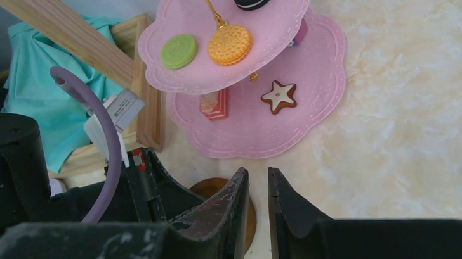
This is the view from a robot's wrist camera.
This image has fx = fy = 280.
Query: Does the teal cloth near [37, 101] appear on the right-hand side relative to the gripper?
a. Yes b. No
Result: b
Query: State the lateral offset of the lilac tray near [254, 134] with respect to the gripper tips.
Result: 1.2 cm to the left
Query: does the gripper need to shift right to line up with the brown coaster near [209, 186]
a. No b. Yes
Result: a
